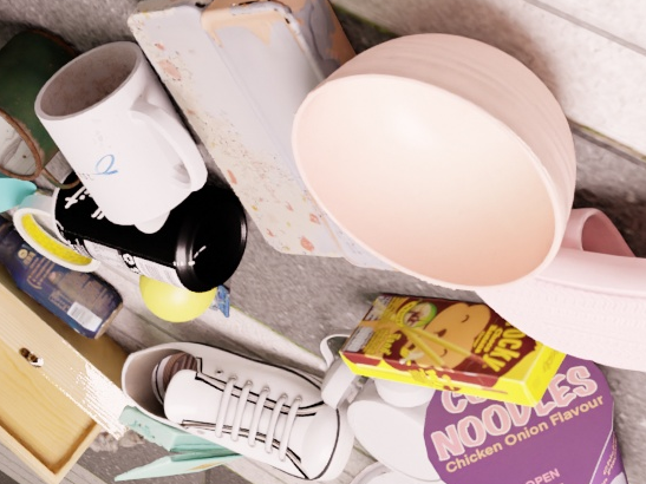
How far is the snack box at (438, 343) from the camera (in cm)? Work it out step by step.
Endpoints: (355, 328), (561, 365)
Real size ≈ 14.1 cm
Size in pixels = √((561 - 355)² + (365 - 328)²) = 209 px
Focal length ≈ 1080 px
Distance = focal length × real size / size in pixels = 1080 × 14.1 / 209 = 72.9 cm
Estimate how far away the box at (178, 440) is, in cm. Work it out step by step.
Endpoints: (115, 480), (241, 456)
Real size ≈ 13.1 cm
Size in pixels = √((241 - 115)² + (480 - 456)²) = 128 px
Distance = focal length × real size / size in pixels = 1080 × 13.1 / 128 = 110.5 cm
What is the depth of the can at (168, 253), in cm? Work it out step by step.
Endpoints: (55, 225), (247, 230)
Real size ≈ 14.9 cm
Size in pixels = √((247 - 55)² + (230 - 225)²) = 192 px
Distance = focal length × real size / size in pixels = 1080 × 14.9 / 192 = 83.8 cm
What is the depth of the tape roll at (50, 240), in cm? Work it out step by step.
Endpoints: (34, 193), (85, 272)
Real size ≈ 8.9 cm
Size in pixels = √((85 - 34)² + (272 - 193)²) = 94 px
Distance = focal length × real size / size in pixels = 1080 × 8.9 / 94 = 102.3 cm
